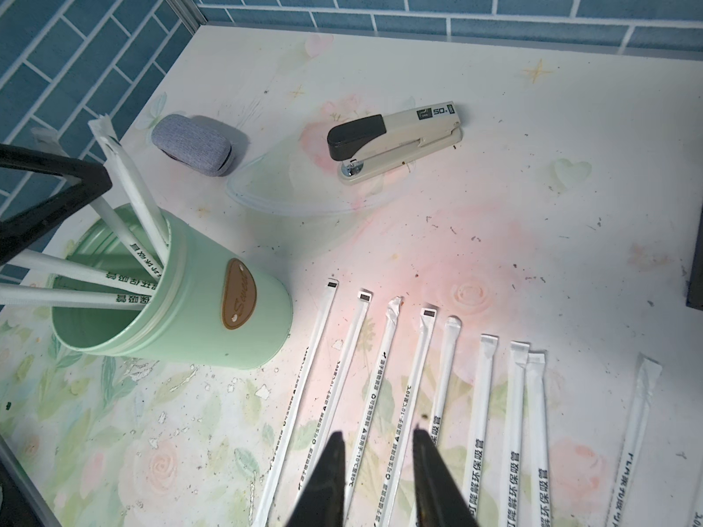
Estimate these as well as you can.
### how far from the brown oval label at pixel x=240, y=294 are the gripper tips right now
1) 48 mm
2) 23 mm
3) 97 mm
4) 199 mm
4

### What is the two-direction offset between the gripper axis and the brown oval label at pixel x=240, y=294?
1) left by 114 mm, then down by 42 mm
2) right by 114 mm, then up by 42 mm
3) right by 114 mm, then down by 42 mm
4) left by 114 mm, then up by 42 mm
1

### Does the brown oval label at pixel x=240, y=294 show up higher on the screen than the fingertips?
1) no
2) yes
2

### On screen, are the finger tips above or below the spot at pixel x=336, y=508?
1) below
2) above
2

